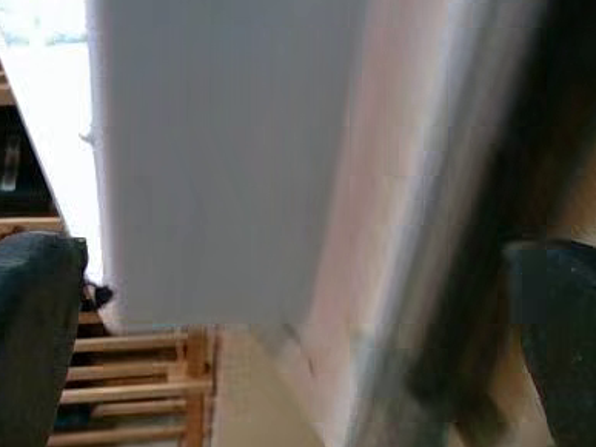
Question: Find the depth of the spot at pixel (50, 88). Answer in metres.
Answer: 0.275

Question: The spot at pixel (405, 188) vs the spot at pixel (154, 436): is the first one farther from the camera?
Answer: nope

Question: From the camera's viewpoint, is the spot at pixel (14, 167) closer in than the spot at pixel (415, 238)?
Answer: nope

